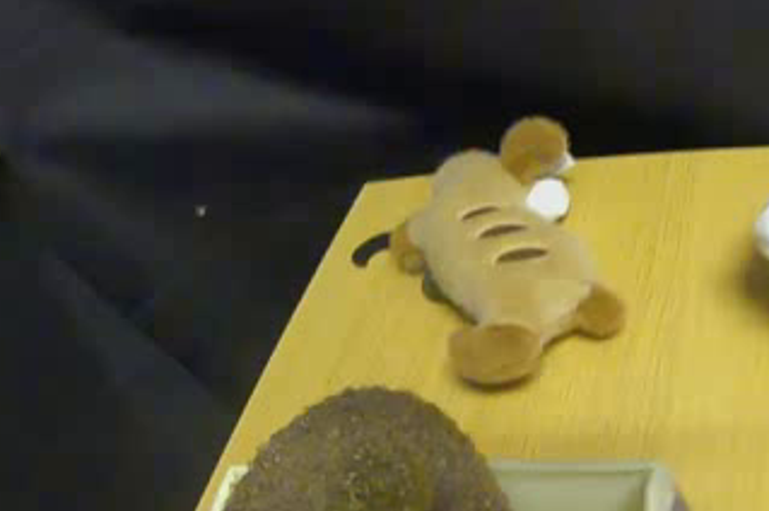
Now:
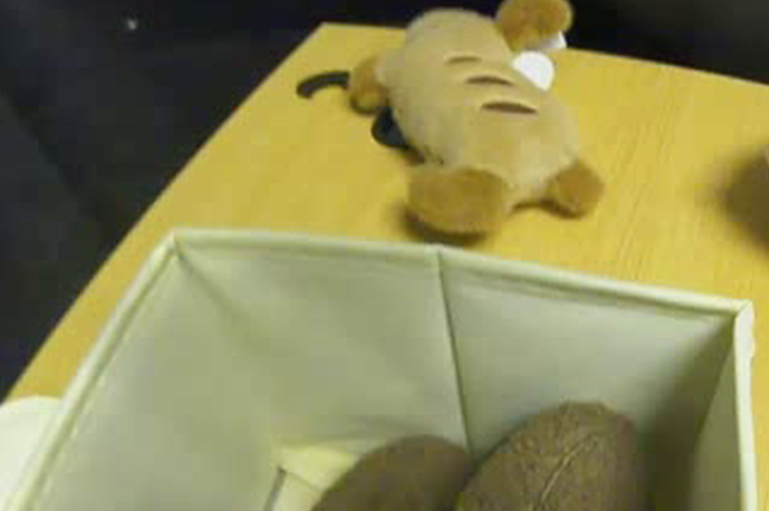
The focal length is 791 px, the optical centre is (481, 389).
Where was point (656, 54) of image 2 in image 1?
[667, 140]
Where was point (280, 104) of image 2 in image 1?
[342, 275]
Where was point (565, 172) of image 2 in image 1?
[585, 301]
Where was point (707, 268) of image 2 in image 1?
[733, 359]
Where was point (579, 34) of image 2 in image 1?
[587, 146]
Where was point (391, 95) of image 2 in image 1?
[426, 256]
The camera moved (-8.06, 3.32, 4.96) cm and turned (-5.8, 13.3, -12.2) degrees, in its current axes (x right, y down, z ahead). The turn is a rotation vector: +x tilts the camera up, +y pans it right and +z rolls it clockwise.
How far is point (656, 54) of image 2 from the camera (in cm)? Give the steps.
In image 1: (667, 140)
Lens distortion: too large to triangulate
Depth by eye ≈ 62.5 cm
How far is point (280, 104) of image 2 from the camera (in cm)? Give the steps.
In image 1: (342, 275)
Lens distortion: too large to triangulate
Depth by eye ≈ 56.0 cm
